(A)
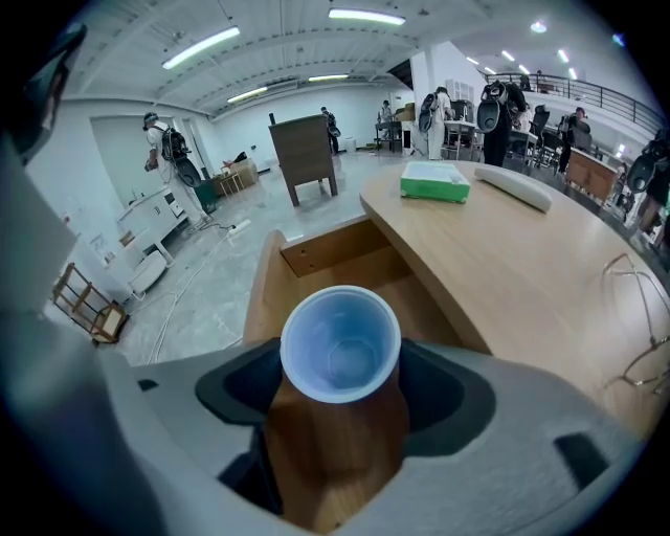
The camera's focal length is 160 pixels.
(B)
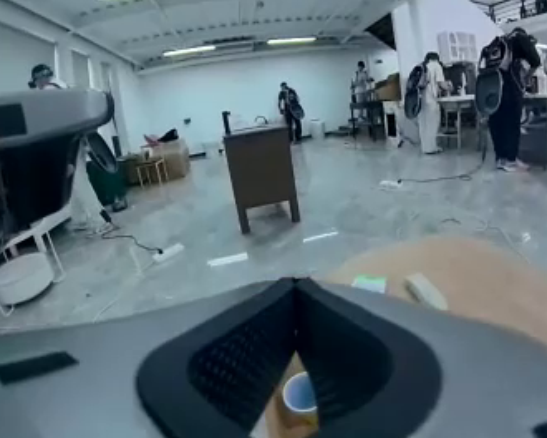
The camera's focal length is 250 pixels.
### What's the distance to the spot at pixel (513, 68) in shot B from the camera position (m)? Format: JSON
{"estimate_m": 1.42}

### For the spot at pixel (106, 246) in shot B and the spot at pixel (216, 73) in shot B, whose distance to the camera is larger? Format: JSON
{"estimate": "spot at pixel (216, 73) in shot B"}

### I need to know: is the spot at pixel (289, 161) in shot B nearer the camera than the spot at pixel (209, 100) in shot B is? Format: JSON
{"estimate": true}

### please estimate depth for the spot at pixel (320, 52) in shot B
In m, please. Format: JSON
{"estimate_m": 4.60}

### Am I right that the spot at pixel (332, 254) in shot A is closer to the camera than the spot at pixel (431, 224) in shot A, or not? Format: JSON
{"estimate": false}

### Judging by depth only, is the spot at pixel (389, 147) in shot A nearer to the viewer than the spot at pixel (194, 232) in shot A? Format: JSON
{"estimate": false}

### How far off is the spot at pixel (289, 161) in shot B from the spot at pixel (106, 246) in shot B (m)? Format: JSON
{"estimate_m": 1.74}

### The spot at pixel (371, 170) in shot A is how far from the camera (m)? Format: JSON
{"estimate_m": 2.23}

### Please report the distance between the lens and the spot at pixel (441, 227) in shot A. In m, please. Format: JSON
{"estimate_m": 0.11}

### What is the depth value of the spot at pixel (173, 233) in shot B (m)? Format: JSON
{"estimate_m": 2.15}

